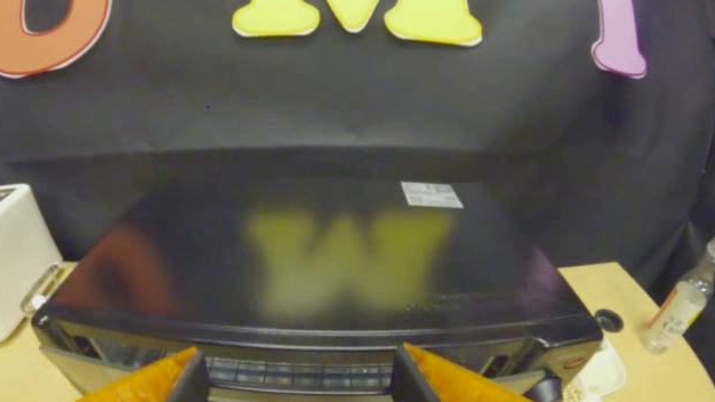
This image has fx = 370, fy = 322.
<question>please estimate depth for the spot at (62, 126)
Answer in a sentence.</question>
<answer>The spot at (62, 126) appears at a camera distance of 16 in.</answer>
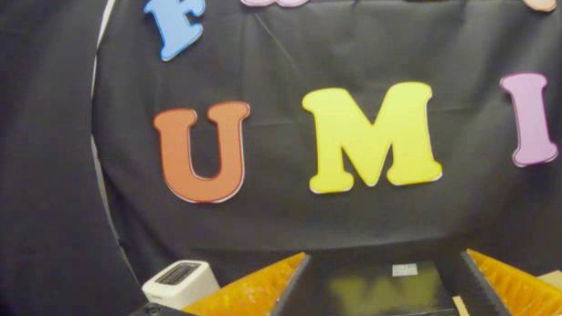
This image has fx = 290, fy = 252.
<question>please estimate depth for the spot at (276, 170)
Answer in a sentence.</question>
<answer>The spot at (276, 170) appears at a camera distance of 31 in.</answer>
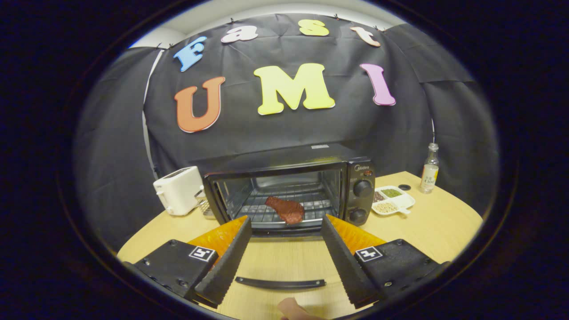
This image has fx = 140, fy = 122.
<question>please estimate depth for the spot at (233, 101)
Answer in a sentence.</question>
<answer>The spot at (233, 101) appears at a camera distance of 23 in.</answer>
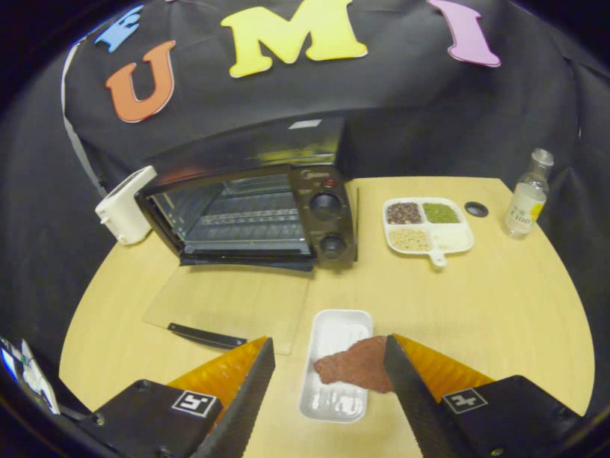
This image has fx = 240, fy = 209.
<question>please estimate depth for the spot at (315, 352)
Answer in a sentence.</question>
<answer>The spot at (315, 352) appears at a camera distance of 10 in.</answer>
